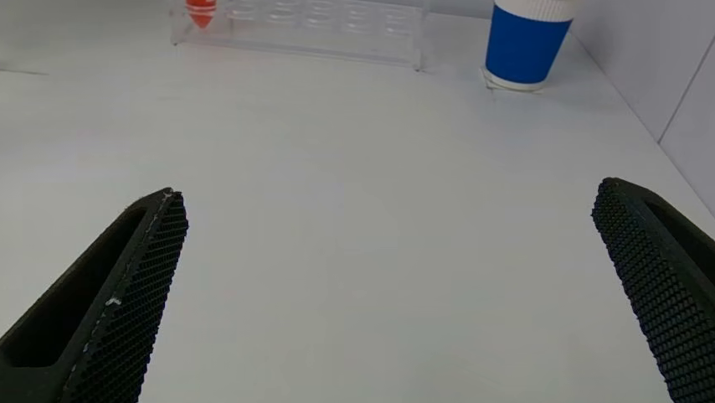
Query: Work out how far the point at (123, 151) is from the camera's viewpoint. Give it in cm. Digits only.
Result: 37
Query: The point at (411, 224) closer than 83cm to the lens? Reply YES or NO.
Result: YES
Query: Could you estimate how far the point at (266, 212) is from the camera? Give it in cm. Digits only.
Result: 33
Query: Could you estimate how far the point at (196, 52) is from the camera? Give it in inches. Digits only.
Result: 20
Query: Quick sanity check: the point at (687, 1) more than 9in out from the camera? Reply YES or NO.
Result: YES
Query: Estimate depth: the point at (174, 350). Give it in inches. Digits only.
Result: 10
